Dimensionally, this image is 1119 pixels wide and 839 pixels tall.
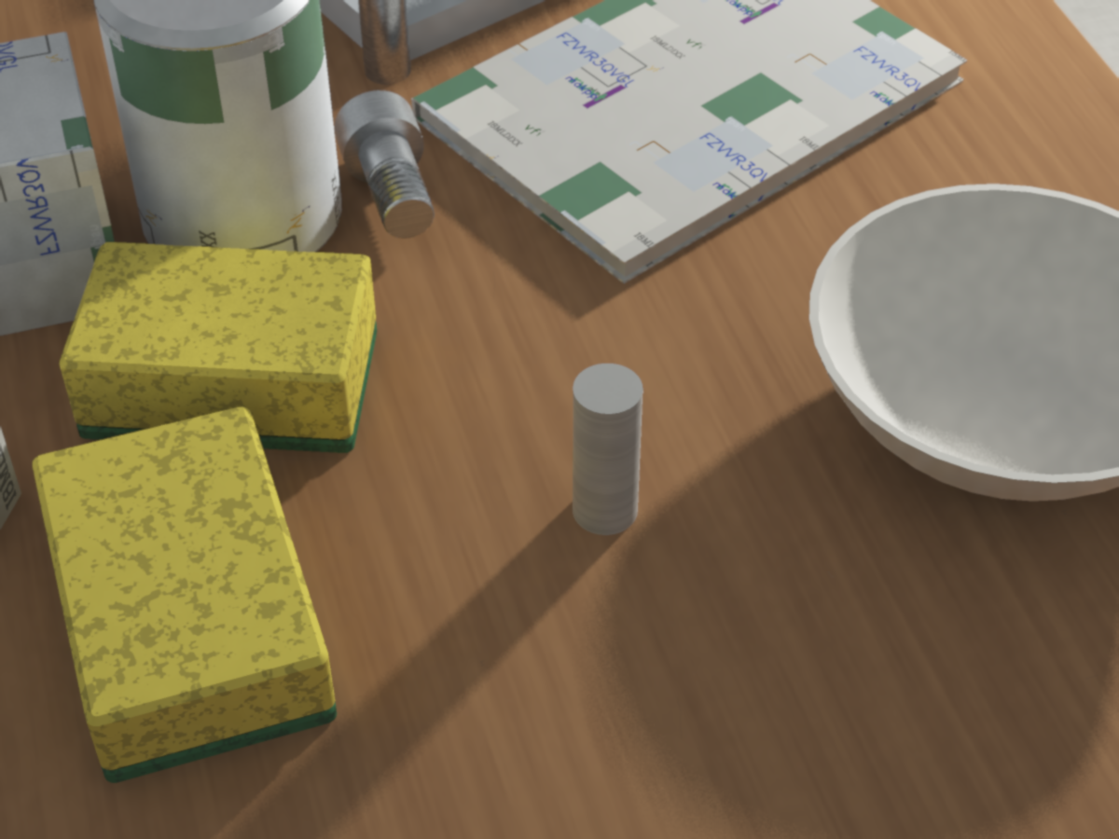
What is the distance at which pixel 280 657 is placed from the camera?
55.0 centimetres

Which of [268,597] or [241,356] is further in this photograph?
[241,356]

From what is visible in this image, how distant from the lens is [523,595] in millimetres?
606

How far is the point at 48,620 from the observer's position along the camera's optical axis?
599 millimetres

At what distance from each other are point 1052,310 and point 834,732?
0.19 metres

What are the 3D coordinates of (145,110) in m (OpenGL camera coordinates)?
(-0.138, 0.104, -0.649)

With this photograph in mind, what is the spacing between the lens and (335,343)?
629mm

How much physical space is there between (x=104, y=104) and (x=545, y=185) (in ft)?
0.61

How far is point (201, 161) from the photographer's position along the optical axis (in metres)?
0.66

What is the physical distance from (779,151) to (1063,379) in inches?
5.71

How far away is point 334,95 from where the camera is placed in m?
0.78

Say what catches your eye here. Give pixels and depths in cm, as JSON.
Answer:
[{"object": "bowl", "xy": [981, 336], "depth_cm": 67.7}, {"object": "cylinder", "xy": [606, 447], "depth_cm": 59.1}]

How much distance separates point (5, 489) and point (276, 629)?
0.12 m

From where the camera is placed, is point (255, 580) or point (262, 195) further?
point (262, 195)

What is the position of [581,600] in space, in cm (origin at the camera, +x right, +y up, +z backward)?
(0.7, -5.7, -60.4)

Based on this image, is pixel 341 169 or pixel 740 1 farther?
pixel 740 1

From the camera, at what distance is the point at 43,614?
601mm

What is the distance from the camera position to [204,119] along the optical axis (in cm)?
64.4
